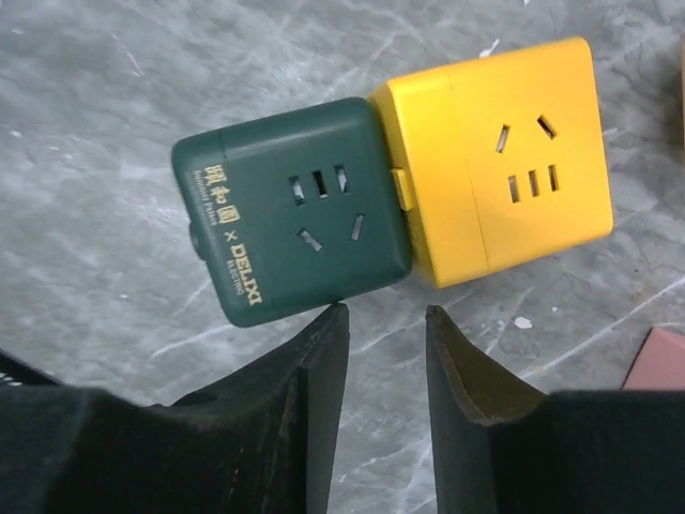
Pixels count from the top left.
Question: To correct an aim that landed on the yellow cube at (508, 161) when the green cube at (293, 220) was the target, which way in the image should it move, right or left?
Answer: left

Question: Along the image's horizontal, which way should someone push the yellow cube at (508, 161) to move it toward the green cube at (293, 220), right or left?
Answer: left

